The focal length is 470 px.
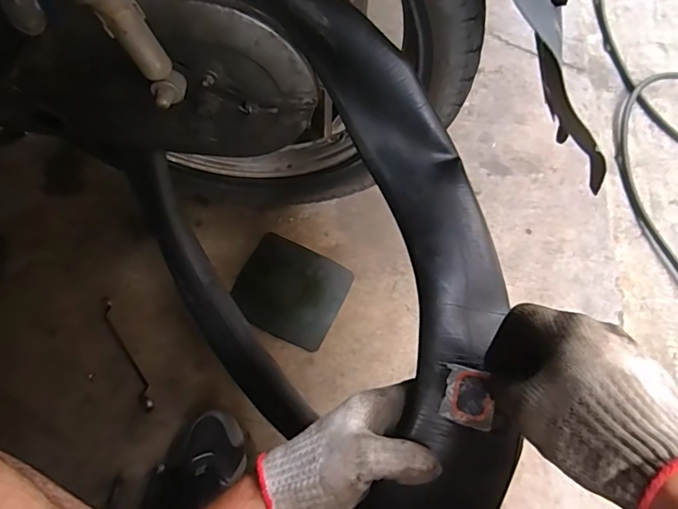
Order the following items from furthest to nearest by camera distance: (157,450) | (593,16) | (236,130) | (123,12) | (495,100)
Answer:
(593,16) > (495,100) > (157,450) > (236,130) > (123,12)

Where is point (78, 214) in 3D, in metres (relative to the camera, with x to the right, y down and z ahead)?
(-0.457, -0.069, 0.819)

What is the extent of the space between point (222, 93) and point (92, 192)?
461 millimetres

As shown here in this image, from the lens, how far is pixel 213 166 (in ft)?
2.42

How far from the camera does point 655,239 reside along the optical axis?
2.874 ft

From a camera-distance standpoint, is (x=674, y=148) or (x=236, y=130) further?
(x=674, y=148)

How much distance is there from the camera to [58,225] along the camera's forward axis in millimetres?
810

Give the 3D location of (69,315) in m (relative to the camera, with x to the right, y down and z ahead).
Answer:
(-0.423, 0.096, 0.735)

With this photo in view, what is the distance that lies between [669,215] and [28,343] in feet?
3.76

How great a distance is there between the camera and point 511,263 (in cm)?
80.2

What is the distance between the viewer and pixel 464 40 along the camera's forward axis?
0.48 meters

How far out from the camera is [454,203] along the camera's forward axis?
40.1 centimetres

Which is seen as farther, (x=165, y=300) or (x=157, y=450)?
(x=165, y=300)

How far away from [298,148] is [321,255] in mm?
178

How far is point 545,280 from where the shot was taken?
2.589 feet

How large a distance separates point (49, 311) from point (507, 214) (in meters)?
0.79

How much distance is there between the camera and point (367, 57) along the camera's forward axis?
16.49 inches

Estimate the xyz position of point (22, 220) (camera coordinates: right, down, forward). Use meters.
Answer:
(-0.535, -0.057, 0.787)

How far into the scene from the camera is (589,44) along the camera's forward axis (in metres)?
1.09

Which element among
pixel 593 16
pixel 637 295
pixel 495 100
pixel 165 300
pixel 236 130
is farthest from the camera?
pixel 593 16

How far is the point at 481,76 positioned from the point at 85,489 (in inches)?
40.83

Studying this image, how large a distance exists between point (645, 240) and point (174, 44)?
844mm

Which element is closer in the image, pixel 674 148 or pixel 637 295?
pixel 637 295
